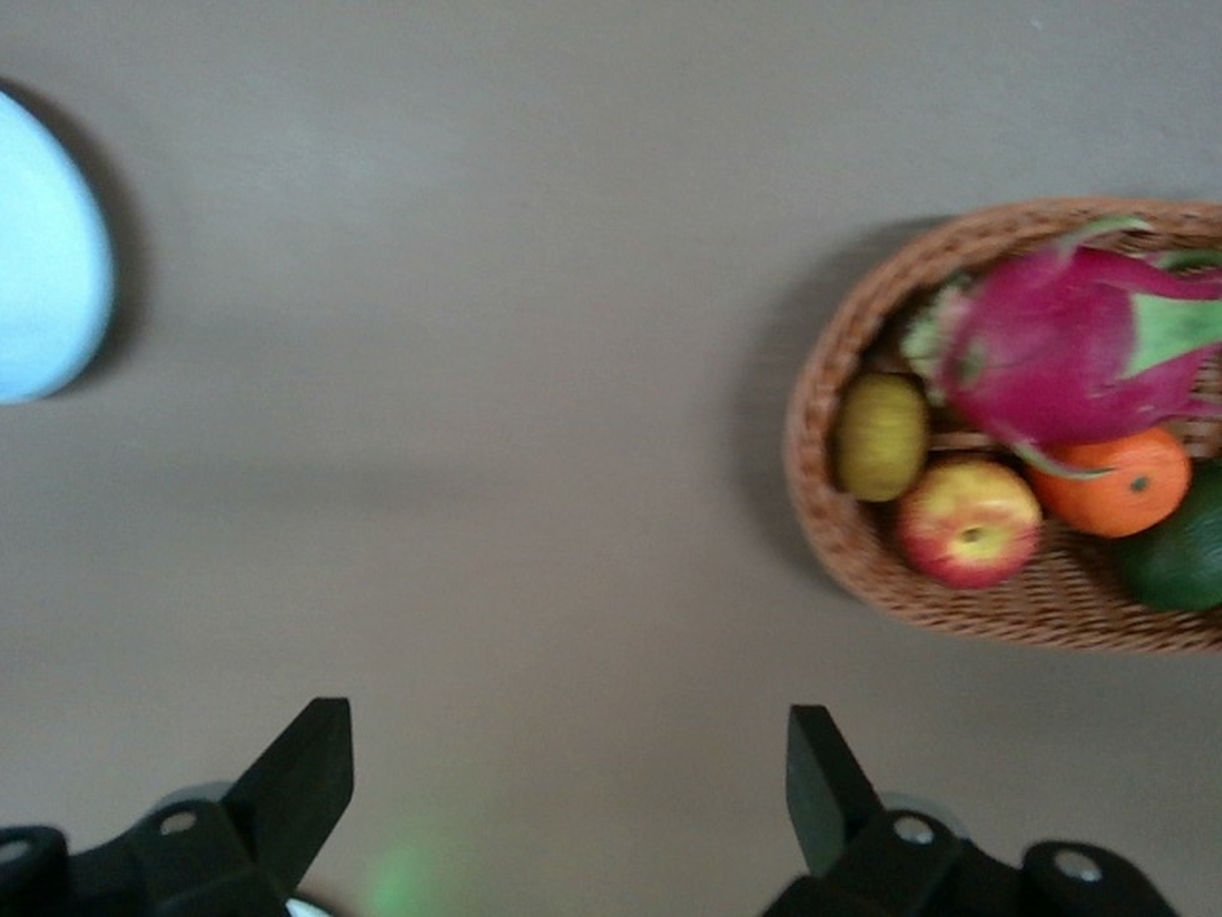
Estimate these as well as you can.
I need to know which of the apple and the blue plate is farther from the camera.
blue plate
Do you know how wide the apple is? (in centimeters) No need to be exact.
7
I need the actual distance from the apple at column 969, row 520 to the blue plate at column 58, row 262, not the on-screen one. (in centimeters) No need to be exact.
56
